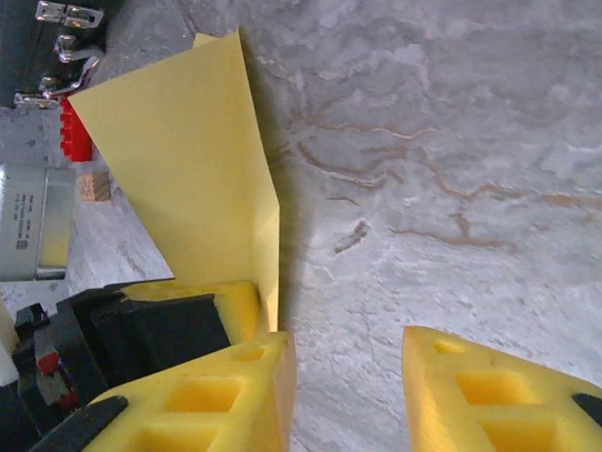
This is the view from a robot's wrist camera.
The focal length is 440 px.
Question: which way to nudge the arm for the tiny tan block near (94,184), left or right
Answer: Left.

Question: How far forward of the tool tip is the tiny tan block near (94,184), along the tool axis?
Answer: Approximately 309 mm.

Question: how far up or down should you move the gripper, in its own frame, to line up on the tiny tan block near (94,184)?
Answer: 105 mm down.

